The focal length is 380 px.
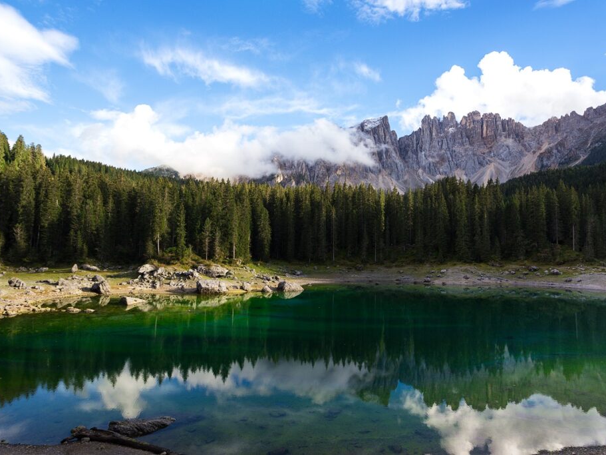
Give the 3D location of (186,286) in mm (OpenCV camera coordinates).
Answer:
(-18755, 9480, 60851)

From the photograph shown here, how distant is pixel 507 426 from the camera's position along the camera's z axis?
1649 centimetres

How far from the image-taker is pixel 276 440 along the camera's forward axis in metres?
14.7

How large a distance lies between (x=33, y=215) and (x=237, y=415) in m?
79.1

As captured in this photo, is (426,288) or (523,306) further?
(426,288)

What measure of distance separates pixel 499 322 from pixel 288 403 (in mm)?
31367

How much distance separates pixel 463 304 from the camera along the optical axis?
52511 mm

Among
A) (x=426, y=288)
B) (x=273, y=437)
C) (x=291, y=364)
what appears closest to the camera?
(x=273, y=437)

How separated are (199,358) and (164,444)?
42.3 feet

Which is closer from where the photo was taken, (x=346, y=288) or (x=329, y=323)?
(x=329, y=323)

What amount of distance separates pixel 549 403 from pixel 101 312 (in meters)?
40.7

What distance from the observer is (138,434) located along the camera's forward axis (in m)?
14.8

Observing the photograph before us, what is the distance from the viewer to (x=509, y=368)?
82.4 ft

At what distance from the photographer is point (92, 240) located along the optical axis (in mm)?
76586

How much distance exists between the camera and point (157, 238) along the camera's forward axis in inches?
2962

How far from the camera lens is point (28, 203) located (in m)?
76.3

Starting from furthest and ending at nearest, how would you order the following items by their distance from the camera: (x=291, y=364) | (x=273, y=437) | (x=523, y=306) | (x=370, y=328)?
(x=523, y=306) → (x=370, y=328) → (x=291, y=364) → (x=273, y=437)

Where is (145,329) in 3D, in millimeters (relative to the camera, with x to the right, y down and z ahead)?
(-14382, 9312, 34449)

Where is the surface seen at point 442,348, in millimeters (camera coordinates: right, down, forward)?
(11214, 9742, 30330)

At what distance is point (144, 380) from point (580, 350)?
3172cm

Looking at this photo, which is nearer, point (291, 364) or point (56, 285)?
point (291, 364)

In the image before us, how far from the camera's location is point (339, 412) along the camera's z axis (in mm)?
17901

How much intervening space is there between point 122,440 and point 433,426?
12582mm
